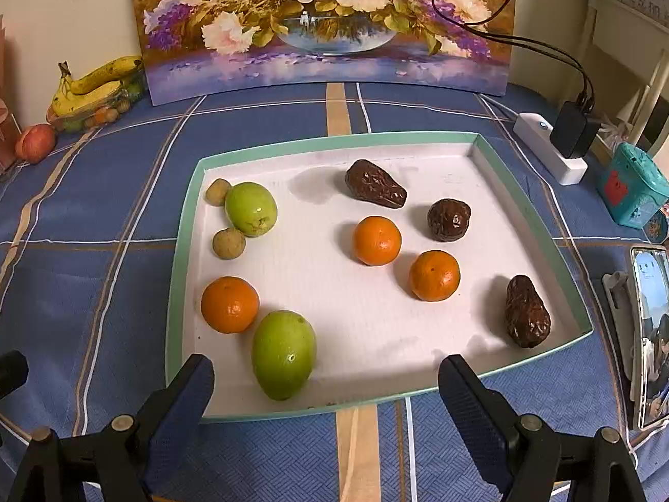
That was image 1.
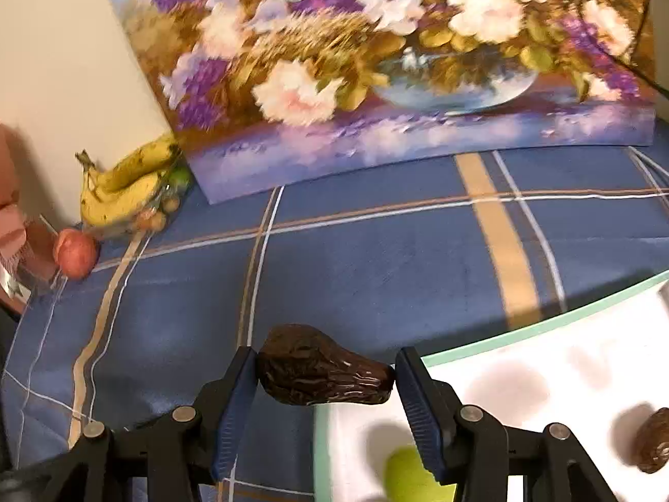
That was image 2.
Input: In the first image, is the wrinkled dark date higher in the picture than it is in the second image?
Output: yes
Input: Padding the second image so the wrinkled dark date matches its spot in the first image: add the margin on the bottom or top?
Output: bottom
